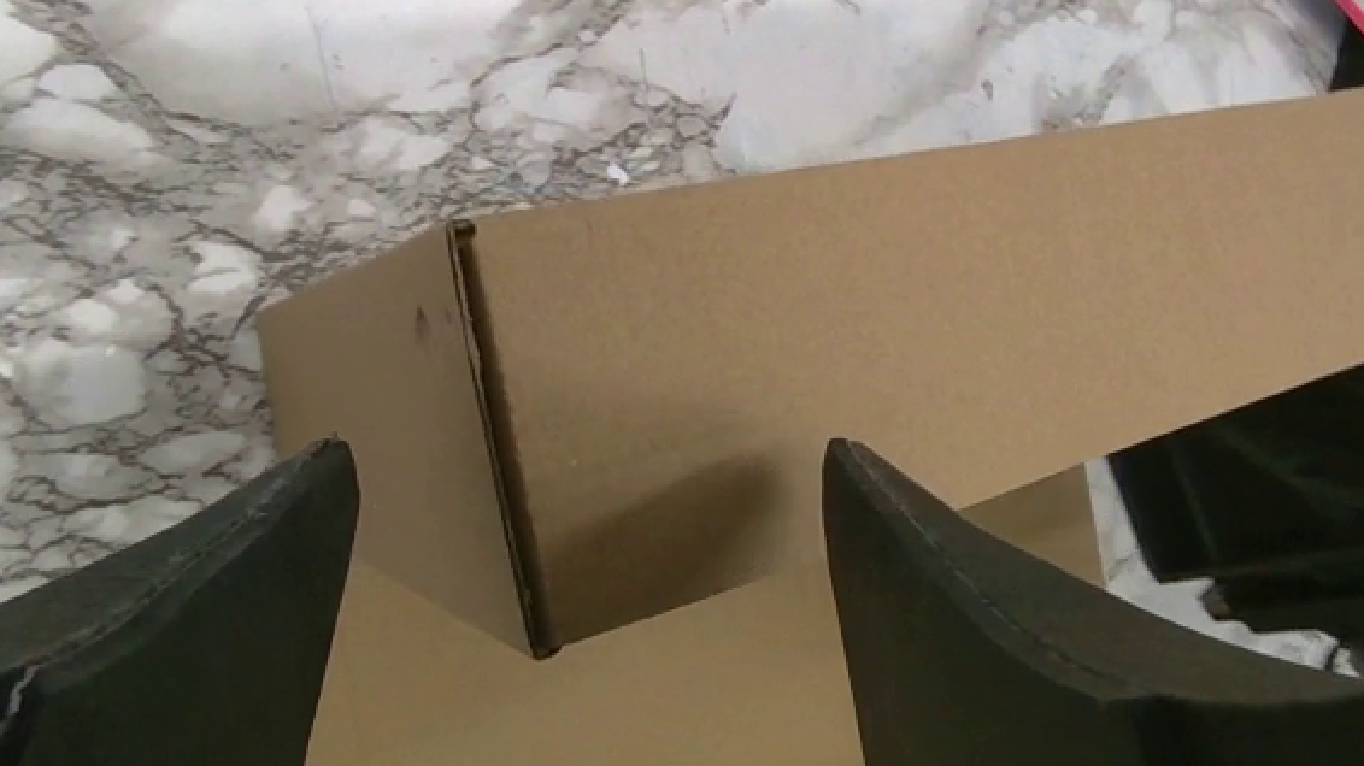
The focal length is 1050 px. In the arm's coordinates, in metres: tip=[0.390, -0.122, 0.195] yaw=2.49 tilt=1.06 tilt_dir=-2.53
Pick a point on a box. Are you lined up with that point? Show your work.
Box: at (586, 367)
Going straight down, the gripper lands at: (585, 461)
Gap right in the picture ~ -0.003 m
Gap up in the picture ~ 0.013 m
Picture right, in the arm's axes = (cos(yaw), sin(yaw)) = (cos(2.49), sin(2.49)) = (-0.795, 0.606)
Picture up, in the arm's axes = (-sin(yaw), cos(yaw)) = (-0.606, -0.795)
Move = gap right * picture right + gap up * picture up = -0.003 * (-0.795, 0.606) + 0.013 * (-0.606, -0.795) = (-0.005, -0.012) m
New position = tip + move = (0.390, -0.122) + (-0.005, -0.012) = (0.385, -0.134) m
Length of the move = sqrt((-0.005)**2 + (-0.012)**2) = 0.013 m
Lined up (within 0.02 m)? 0.013 < 0.02, so yes
